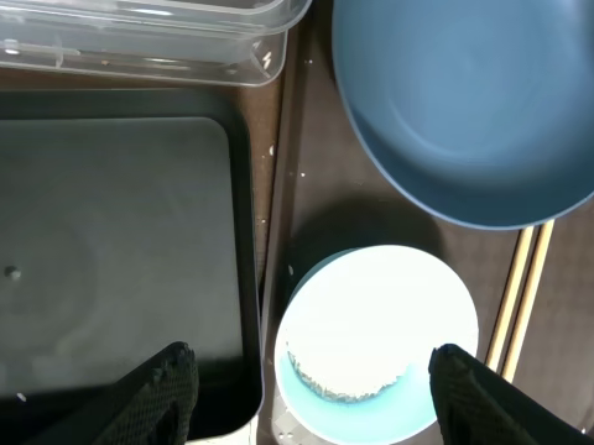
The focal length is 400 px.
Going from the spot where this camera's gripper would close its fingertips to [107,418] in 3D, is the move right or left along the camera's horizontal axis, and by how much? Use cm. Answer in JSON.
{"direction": "left", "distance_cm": 3.3}

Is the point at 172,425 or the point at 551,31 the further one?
the point at 551,31

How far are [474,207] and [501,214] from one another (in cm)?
1.5

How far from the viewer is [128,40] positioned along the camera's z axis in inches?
8.57

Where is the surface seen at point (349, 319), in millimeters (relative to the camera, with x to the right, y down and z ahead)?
(34, 62, 256)

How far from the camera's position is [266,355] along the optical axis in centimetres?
26.0

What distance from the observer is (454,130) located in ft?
0.844

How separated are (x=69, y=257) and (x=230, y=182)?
0.328ft

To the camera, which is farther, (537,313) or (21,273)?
(537,313)

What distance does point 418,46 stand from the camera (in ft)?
0.803

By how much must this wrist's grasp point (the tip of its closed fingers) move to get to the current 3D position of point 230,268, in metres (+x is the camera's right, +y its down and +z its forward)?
(-0.043, -0.006, 0.153)

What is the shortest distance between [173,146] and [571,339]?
1.051ft

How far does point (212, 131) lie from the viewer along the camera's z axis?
236mm

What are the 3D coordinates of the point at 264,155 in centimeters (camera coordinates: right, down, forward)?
(-2.0, -4.1, 24.6)

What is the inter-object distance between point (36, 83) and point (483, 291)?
305 millimetres

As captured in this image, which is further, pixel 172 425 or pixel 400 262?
pixel 400 262

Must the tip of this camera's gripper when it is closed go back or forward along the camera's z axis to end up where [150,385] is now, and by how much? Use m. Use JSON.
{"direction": "back", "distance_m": 0.019}

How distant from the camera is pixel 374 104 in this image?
0.800 feet

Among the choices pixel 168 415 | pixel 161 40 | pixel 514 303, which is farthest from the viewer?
pixel 514 303

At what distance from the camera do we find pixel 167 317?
0.246m

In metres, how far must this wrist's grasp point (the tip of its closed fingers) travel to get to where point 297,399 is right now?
0.155

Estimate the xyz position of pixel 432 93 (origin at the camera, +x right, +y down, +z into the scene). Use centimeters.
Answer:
(8.6, -8.2, 25.1)

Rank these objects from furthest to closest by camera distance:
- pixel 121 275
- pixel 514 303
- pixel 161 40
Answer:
pixel 514 303 > pixel 121 275 > pixel 161 40

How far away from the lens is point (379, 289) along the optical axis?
255 mm

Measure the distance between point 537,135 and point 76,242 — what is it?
0.949ft

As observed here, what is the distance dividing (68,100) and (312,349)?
0.200 metres

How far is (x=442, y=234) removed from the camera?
27.0 centimetres
